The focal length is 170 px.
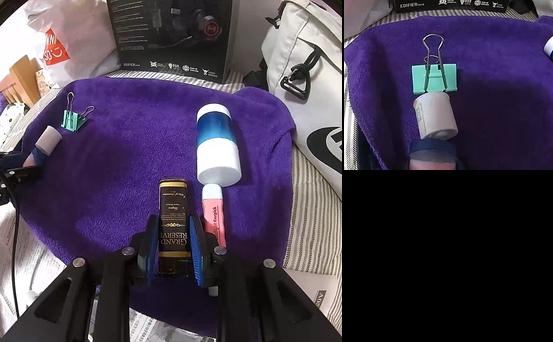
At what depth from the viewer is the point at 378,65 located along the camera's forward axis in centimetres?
15.2

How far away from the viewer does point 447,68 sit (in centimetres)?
15.4

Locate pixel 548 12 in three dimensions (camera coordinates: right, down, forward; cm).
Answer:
(19.9, -15.6, 26.3)

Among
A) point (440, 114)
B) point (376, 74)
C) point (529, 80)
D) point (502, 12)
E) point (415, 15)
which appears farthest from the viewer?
point (502, 12)

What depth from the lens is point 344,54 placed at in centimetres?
15.3

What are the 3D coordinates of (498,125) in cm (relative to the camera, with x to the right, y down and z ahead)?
(4.6, 3.6, 14.2)

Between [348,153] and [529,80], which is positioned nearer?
[348,153]

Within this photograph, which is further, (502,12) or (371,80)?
(502,12)

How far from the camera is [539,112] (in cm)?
15.6

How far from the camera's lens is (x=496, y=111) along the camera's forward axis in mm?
151

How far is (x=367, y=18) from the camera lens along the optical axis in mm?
218

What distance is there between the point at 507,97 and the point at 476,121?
1.81 inches

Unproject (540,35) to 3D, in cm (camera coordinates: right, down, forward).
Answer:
(14.4, -8.5, 22.2)

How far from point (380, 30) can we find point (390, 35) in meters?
0.01

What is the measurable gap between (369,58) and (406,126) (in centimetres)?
7.5

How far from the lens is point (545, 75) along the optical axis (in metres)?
0.19

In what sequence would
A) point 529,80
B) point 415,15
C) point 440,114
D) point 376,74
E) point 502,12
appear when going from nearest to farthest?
1. point 440,114
2. point 376,74
3. point 529,80
4. point 415,15
5. point 502,12

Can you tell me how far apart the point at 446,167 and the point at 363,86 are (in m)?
0.09

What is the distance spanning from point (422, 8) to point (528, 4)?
237 millimetres

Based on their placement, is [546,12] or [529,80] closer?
[529,80]

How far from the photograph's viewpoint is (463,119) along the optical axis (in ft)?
0.47

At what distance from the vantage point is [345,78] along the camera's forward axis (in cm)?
17.1

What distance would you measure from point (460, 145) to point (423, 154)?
1.43 inches
